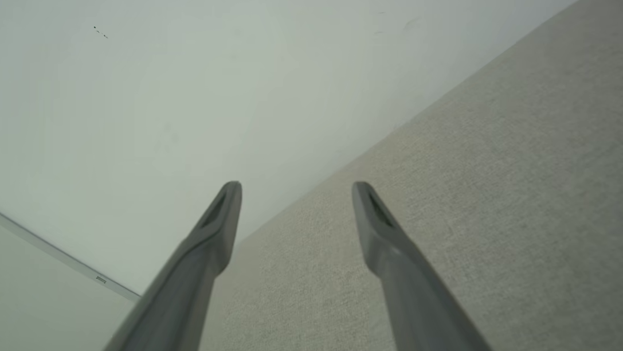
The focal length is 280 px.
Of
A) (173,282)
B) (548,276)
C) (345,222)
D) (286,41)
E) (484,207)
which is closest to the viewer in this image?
(173,282)

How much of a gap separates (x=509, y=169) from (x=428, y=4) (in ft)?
1.357

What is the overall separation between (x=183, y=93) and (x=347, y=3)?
1.299ft

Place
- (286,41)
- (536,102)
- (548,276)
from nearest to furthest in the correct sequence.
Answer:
(548,276), (536,102), (286,41)

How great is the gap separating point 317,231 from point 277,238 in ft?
0.347

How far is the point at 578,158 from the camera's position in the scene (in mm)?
207

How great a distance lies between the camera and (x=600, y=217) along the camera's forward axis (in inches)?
6.87

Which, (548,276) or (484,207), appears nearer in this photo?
(548,276)

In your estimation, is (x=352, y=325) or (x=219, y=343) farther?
(x=219, y=343)

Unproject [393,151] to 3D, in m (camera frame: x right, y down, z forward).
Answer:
(0.112, -0.033, 0.392)

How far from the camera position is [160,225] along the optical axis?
33.09 inches

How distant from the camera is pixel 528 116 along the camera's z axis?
10.40 inches

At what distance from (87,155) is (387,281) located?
0.906 metres

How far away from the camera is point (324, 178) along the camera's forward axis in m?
0.718

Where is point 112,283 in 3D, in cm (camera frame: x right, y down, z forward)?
(-76.0, 41.1, 100.1)

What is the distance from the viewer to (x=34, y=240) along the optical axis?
887mm

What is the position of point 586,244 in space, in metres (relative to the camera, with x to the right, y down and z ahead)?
(0.166, 0.041, 0.171)

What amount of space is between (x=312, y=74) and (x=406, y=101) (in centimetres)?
21.0

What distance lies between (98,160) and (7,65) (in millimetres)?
303

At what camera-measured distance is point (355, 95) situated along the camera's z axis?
60.6 cm

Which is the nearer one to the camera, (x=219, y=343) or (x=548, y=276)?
(x=548, y=276)

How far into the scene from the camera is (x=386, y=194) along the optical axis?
0.331 meters

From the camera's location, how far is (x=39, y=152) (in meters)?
0.720
